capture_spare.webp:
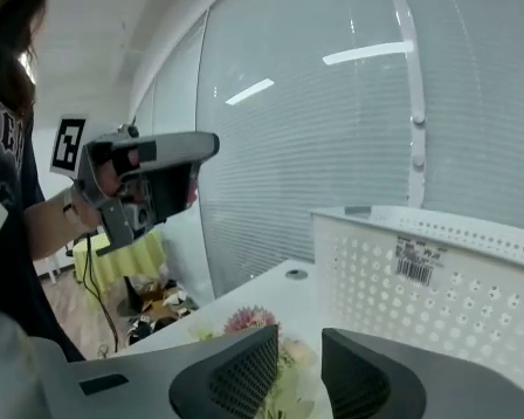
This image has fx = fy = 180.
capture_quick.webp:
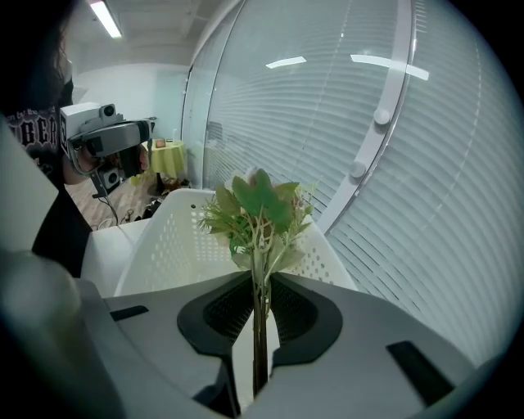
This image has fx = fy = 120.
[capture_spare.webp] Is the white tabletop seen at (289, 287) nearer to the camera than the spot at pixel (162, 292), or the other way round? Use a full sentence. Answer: Between the spot at pixel (162, 292) and the white tabletop seen at (289, 287), the one more in the foreground is the white tabletop seen at (289, 287).
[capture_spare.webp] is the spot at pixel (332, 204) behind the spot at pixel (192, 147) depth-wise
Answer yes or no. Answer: yes
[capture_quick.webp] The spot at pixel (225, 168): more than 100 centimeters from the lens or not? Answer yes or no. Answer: no
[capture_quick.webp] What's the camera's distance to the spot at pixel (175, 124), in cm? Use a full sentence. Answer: Seen from the camera, the spot at pixel (175, 124) lies at a depth of 202 centimeters.
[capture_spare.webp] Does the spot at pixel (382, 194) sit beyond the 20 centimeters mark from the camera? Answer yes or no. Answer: yes
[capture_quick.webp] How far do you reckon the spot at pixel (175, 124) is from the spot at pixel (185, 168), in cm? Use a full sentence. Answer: Measured point to point, the spot at pixel (175, 124) and the spot at pixel (185, 168) are 147 centimeters apart.
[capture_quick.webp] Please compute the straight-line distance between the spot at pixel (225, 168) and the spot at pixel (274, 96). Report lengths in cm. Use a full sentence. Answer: The spot at pixel (274, 96) lies at a distance from the spot at pixel (225, 168) of about 46 centimeters.
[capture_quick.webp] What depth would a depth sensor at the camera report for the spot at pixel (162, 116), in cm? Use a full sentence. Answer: The spot at pixel (162, 116) is at a depth of 179 centimeters.
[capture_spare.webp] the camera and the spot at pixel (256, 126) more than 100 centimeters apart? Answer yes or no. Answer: no
